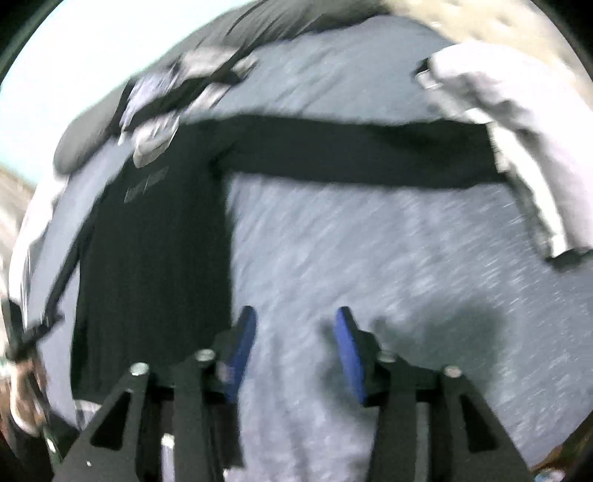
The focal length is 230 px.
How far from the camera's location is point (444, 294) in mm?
159

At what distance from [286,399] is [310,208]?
195 mm

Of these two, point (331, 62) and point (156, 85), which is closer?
point (331, 62)

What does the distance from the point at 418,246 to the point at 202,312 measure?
0.744ft

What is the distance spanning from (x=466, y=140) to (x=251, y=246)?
27.0 centimetres

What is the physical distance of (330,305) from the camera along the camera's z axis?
0.19 m

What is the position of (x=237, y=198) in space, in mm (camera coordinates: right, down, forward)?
(-78, -76, 293)

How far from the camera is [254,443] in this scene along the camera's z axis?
15.2 centimetres

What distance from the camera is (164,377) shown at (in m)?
0.07

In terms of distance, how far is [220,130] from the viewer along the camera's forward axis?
33.7 centimetres

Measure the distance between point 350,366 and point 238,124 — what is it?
38.6cm

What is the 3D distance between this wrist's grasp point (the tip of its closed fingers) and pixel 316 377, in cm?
7.6

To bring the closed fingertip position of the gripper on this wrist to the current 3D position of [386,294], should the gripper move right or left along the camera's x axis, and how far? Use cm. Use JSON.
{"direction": "right", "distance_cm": 7.5}

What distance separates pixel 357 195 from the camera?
0.24 metres

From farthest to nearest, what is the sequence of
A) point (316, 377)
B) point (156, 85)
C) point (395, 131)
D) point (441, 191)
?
point (156, 85)
point (395, 131)
point (441, 191)
point (316, 377)

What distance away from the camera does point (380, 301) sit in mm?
178

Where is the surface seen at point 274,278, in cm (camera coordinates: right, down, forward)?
(-2.1, 2.4, 22.5)

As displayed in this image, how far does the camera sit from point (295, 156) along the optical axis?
26.4cm

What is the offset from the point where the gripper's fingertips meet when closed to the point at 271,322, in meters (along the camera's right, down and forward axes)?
(-0.024, 0.026, 0.074)

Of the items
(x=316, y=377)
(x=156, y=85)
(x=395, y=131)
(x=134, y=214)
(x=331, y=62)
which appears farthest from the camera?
(x=156, y=85)

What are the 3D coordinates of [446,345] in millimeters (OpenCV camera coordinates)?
(120, 72, 142)

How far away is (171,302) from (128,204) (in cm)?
28.7

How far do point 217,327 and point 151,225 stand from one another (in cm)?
21.6

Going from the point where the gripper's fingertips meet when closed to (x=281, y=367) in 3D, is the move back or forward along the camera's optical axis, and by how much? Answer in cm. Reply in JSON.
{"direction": "forward", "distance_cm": 5.0}

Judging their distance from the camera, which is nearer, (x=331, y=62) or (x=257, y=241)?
(x=257, y=241)

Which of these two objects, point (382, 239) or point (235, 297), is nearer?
point (382, 239)

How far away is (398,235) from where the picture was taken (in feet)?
0.65
